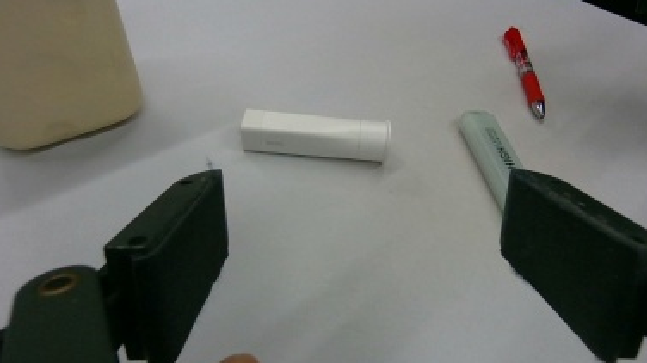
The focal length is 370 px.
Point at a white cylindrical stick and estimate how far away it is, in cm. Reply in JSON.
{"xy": [315, 135], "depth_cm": 22.0}
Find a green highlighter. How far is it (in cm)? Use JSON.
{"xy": [492, 155], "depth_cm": 23.6}
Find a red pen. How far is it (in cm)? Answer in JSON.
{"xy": [523, 73], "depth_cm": 32.4}
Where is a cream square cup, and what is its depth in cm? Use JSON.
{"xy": [43, 47], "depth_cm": 17.8}
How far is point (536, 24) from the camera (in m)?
0.420
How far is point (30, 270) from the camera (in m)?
0.164
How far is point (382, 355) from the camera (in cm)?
15.9
